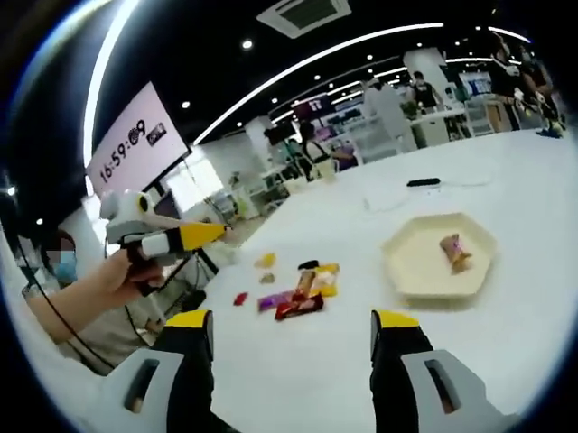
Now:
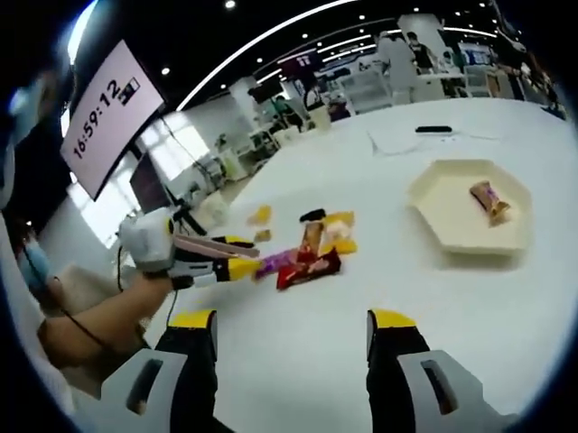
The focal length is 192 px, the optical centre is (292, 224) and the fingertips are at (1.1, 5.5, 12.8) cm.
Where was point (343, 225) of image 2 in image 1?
[330, 274]
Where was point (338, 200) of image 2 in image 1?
[330, 252]
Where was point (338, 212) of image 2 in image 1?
[328, 264]
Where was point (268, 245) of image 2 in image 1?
[271, 286]
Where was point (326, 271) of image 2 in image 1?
[312, 308]
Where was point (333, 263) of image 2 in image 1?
[318, 303]
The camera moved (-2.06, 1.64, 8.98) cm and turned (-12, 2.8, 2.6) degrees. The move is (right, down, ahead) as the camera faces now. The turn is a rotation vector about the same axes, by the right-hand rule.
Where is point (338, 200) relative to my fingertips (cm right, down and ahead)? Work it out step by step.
In image 1: (330, 252)
Lens distortion: small
Without the rotation = (330, 252) rotated by (12, -2.8, -2.6) degrees = (320, 210)
Parallax in x = 320 - 338 = -18 px
Pixels from centre = 320 - 292 = 28 px
Depth = (focal length × move right - pixels from centre × move ahead) / parallax = (192 × (-2.06) - 28 × 8.98) / (-18) = (-395.52 - 251.44) / (-18) = -646.96 / (-18) = 35.9 cm
Right of the camera ≈ 8.8 cm
Down from the camera ≈ -4.5 cm
From the fingertips = (right, down, depth) - fingertips = (8.8, -4.5, 35.9) - (1.1, 5.5, 12.8) = (7.7, -10.0, 23.1) cm
Between the fingers? no
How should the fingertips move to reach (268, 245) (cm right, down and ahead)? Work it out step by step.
In image 1: (271, 286)
Lens distortion: small
Without the rotation = (271, 286) rotated by (12, -2.8, -2.6) degrees = (264, 245)
Parallax in x = 264 - 268 = -4 px, too small to triangulate
Depth by eye ≈ 35.9 cm
Right of the camera ≈ -4.5 cm
Down from the camera ≈ 4.1 cm
From the fingertips = (right, down, depth) - fingertips = (-4.5, 4.1, 35.9) - (1.1, 5.5, 12.8) = (-5.6, -1.4, 23.1) cm
Between the fingers? no
